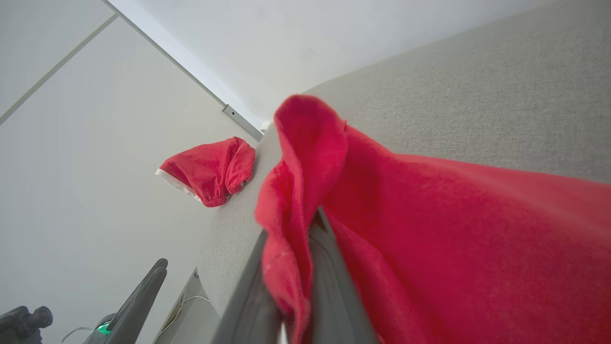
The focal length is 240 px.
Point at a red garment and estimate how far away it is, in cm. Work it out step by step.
Position in the image: (211, 167)
Opposite edges: (187, 192), (237, 137)
Apparent span = √((237 − 187)² + (192 − 137)²) = 74 px
True span ≈ 14.8 cm
Depth = focal length × true span / apparent span = 240 × 14.8 / 74 = 48.0 cm
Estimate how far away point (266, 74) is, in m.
0.78
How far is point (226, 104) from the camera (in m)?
1.04
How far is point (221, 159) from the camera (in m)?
0.49
